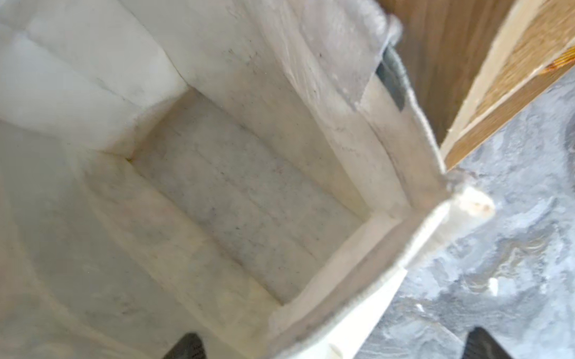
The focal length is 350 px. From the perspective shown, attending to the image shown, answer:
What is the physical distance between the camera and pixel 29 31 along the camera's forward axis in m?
0.23

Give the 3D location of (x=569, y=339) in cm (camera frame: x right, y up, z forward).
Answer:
(22.0, -11.6, 25.9)

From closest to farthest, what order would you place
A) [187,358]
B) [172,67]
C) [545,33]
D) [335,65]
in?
1. [187,358]
2. [335,65]
3. [545,33]
4. [172,67]

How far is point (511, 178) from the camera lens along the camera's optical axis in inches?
11.38

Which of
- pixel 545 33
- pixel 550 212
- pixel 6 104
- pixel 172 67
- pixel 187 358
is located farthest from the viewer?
pixel 172 67

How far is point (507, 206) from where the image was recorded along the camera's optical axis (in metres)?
0.29

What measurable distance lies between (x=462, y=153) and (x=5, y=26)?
1.056 ft

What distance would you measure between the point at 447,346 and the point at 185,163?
284mm

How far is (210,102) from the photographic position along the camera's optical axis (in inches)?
14.59

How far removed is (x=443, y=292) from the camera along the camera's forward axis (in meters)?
0.29

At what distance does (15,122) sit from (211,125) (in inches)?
6.04

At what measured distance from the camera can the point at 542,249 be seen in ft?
0.90

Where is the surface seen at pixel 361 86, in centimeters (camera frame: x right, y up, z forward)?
(2.2, 2.6, 10.1)

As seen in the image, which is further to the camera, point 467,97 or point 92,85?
point 92,85

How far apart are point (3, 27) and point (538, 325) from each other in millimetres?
408

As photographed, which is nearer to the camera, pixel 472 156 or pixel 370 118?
pixel 370 118

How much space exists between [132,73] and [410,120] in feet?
0.90

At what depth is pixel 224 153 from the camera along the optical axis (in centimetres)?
36.4

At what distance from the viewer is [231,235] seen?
346 millimetres

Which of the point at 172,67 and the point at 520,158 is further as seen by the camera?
the point at 172,67

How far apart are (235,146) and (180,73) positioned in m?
0.08

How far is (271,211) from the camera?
0.34m

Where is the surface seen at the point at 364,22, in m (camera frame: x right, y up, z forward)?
(0.021, 0.039, 0.089)
